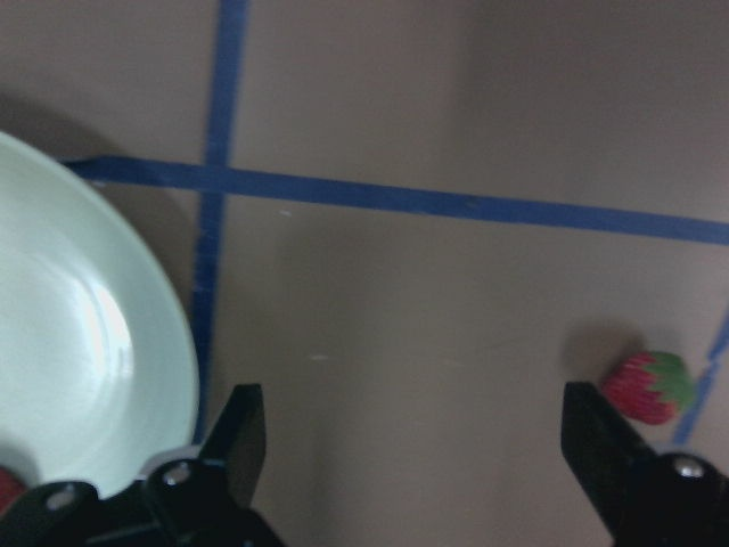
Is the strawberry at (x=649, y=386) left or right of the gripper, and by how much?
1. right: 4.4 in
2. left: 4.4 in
1

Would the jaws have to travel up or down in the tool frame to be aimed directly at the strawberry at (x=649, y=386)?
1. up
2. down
2

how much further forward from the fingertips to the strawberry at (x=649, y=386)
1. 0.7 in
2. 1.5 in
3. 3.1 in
3

